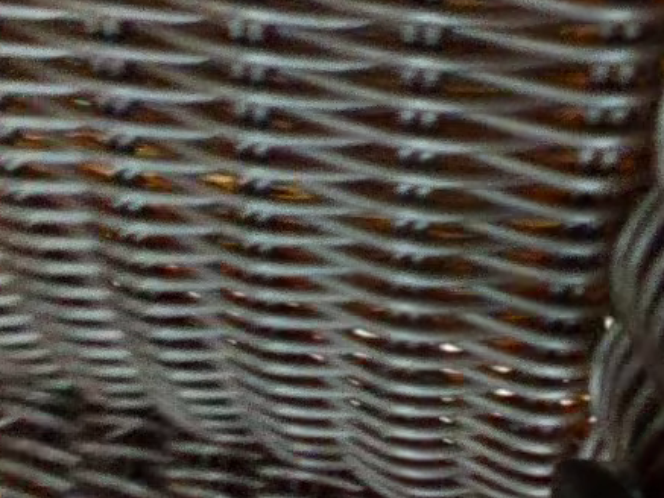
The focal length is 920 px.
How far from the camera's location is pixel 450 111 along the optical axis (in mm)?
157

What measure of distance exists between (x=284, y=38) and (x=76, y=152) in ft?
0.165

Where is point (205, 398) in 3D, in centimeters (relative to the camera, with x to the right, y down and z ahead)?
(-2.9, 3.4, 20.9)

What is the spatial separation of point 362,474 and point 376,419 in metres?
0.020

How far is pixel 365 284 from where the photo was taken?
0.584 ft

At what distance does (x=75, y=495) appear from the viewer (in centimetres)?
22.1

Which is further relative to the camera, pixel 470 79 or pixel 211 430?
pixel 211 430

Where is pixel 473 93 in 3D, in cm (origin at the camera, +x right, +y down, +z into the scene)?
(2.3, -2.6, 15.6)

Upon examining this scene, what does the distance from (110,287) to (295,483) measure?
63 millimetres

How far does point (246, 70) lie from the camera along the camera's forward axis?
0.164m

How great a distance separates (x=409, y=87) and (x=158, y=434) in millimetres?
111

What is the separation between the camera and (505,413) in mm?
183

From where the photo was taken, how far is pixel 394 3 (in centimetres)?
15.2

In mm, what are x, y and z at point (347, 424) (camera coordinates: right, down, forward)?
(3, 38, 198)

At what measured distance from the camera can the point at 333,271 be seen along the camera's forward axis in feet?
0.584

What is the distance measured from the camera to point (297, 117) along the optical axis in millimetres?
166

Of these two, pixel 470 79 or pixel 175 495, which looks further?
pixel 175 495

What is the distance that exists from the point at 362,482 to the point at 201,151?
85 millimetres

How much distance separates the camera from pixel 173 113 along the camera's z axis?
0.563 ft

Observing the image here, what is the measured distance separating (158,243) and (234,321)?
2.3 cm
